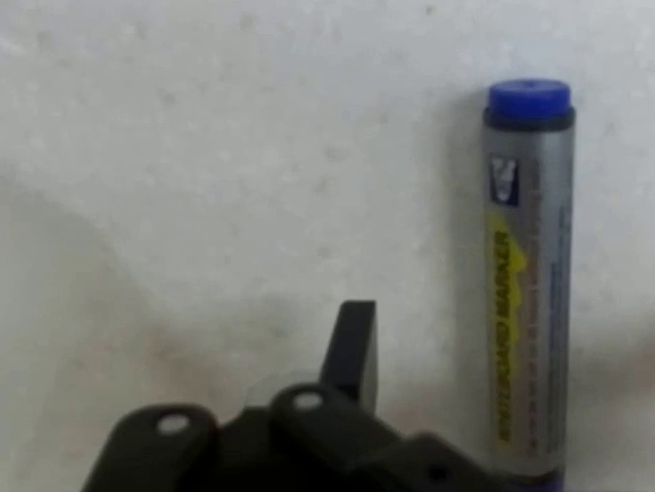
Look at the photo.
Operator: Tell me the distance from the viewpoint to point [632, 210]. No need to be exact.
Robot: 6 inches
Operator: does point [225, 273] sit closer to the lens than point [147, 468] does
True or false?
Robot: false
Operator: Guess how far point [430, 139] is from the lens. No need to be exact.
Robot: 6 inches
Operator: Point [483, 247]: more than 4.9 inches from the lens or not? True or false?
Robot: true
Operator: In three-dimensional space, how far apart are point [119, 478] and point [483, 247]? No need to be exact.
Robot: 4 inches
